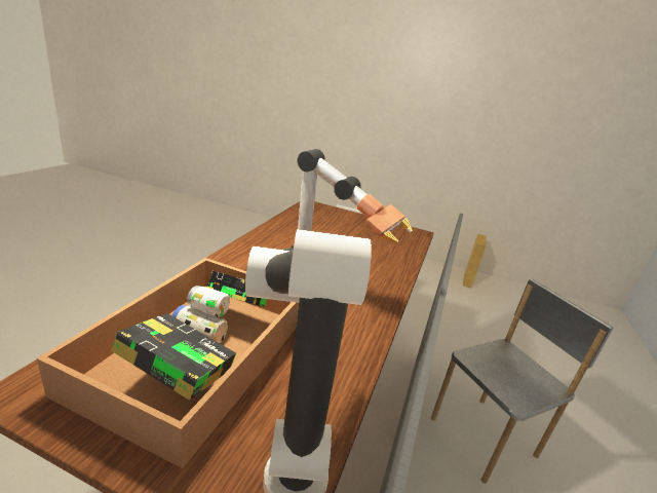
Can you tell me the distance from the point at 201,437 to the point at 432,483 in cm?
141.4

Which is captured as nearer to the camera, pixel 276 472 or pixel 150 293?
pixel 276 472

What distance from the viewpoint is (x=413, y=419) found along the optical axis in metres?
0.83

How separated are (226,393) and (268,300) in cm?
45.2

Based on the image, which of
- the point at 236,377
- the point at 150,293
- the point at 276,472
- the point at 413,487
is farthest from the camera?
the point at 413,487

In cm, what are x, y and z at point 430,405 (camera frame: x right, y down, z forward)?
(59.4, 92.3, 226.0)

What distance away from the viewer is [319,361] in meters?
0.63

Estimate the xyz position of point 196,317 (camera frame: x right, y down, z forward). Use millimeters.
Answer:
(-389, 210, 1146)

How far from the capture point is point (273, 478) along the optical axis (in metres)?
0.79

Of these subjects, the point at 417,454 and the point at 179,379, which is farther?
the point at 417,454

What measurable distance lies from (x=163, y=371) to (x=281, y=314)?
0.38m

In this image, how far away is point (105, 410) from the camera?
850 millimetres

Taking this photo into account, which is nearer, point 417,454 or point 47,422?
point 47,422

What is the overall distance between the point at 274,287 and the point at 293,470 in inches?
13.70

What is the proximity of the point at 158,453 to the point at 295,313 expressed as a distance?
53.5cm

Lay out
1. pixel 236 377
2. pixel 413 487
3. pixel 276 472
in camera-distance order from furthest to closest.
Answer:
1. pixel 413 487
2. pixel 236 377
3. pixel 276 472

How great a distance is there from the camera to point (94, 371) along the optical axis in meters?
1.02

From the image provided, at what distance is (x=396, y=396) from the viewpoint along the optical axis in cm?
228.1

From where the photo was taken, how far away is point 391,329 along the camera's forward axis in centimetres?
136.4

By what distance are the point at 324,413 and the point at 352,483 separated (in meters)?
1.33

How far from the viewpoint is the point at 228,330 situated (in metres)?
1.24

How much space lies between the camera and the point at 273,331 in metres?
1.10

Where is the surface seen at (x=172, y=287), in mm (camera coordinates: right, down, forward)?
(-499, 130, 1247)
